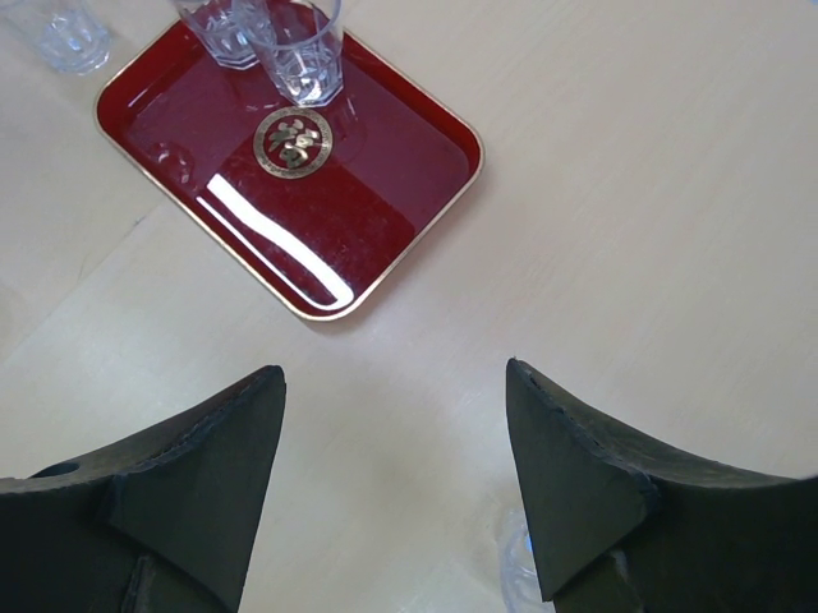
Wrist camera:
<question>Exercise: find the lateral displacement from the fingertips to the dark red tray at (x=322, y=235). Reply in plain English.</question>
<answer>The TCP must translate sideways to align with the dark red tray at (x=322, y=235), by 2.1 inches left.</answer>
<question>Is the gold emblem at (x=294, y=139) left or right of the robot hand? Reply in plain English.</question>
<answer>To grasp the gold emblem at (x=294, y=139), the jaws have to slide left.</answer>
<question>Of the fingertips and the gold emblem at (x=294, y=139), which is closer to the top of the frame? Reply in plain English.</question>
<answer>The gold emblem at (x=294, y=139) is nearer the top of the frame than the fingertips.</answer>
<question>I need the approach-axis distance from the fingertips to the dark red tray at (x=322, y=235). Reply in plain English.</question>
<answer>The along-axis distance from the fingertips to the dark red tray at (x=322, y=235) works out to 6.8 inches.</answer>
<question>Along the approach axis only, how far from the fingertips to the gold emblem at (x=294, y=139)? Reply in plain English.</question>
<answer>Measured along the approach axis, the fingertips are short of the gold emblem at (x=294, y=139) by 9.3 inches.</answer>
